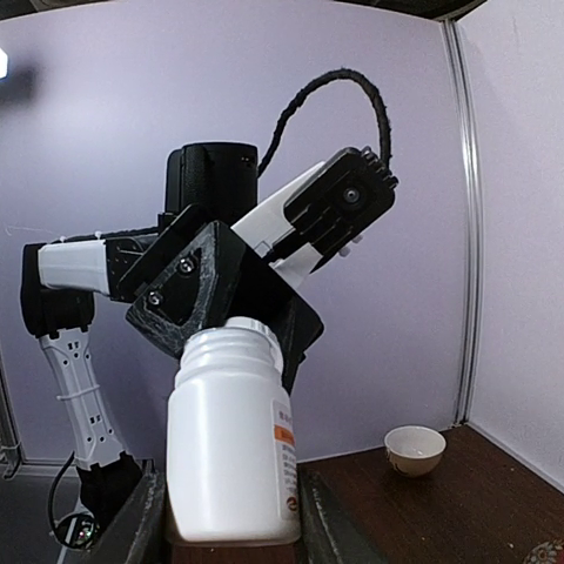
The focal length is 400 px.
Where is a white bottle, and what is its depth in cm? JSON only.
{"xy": [229, 449], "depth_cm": 8.2}
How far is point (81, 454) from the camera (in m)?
0.490
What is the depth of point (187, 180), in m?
0.268
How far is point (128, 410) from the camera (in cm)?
73.0
